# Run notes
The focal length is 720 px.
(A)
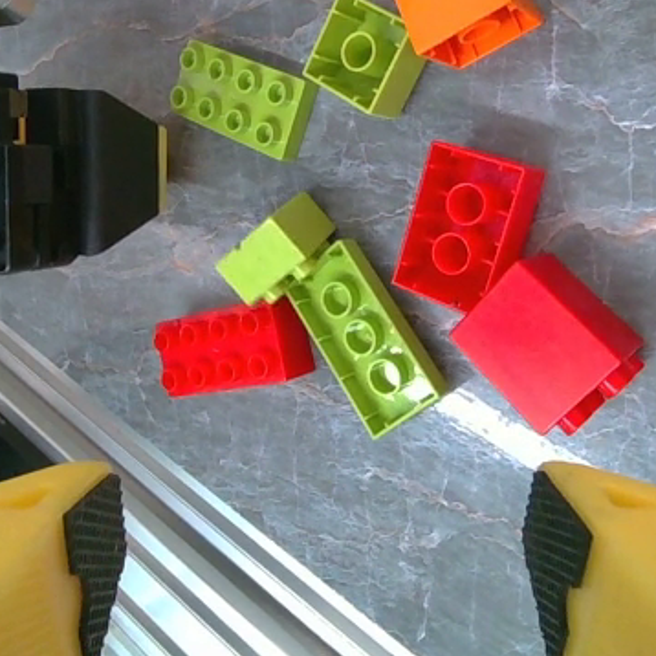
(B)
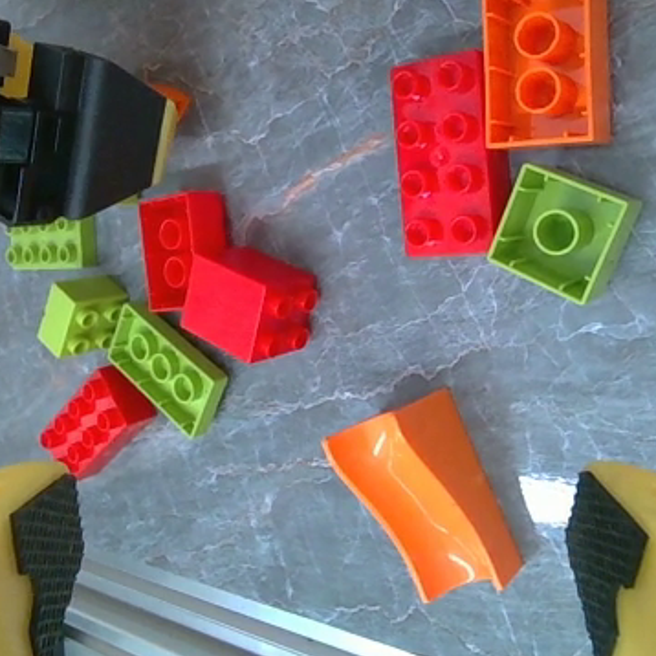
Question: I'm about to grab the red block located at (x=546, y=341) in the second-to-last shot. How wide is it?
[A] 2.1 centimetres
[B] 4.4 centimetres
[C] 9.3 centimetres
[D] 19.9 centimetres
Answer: B

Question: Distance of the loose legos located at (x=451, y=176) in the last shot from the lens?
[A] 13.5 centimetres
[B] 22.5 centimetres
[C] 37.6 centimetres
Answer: B

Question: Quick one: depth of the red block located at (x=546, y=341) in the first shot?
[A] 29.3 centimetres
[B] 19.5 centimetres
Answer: B

